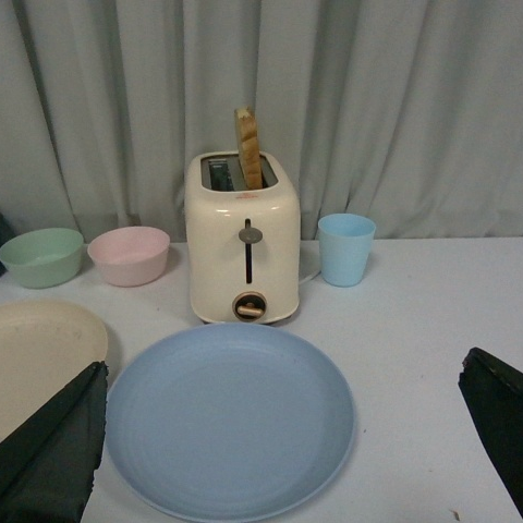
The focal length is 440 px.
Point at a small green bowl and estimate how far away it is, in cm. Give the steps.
Position in the image: (55, 264)
Opposite edges: (4, 266), (82, 250)
Apparent size = √((82 − 4)² + (266 − 250)²) = 80 px
True size ≈ 10.6 cm
Depth = focal length × true size ÷ apparent size = 440 × 10.6 ÷ 80 = 58.3 cm
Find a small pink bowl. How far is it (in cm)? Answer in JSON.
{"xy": [135, 267], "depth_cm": 59.4}
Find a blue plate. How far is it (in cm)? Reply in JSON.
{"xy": [229, 427], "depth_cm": 39.7}
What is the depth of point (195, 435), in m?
0.391
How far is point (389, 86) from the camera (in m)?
0.567
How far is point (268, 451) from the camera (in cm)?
37.5
